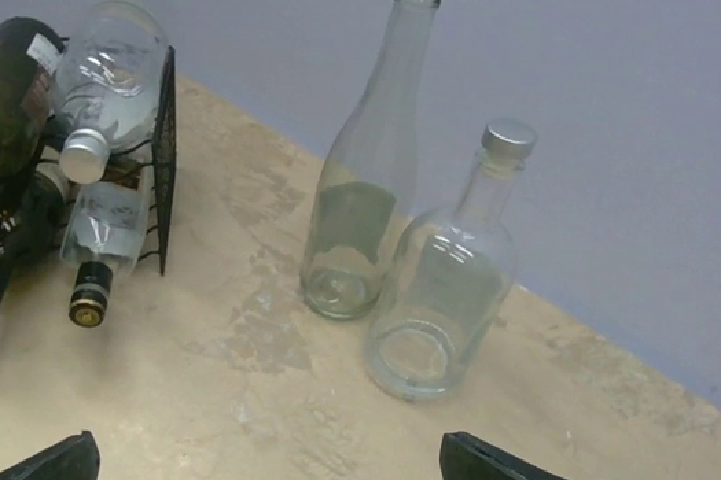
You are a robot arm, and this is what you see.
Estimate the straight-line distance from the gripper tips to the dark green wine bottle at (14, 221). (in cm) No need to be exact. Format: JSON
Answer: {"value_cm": 45}
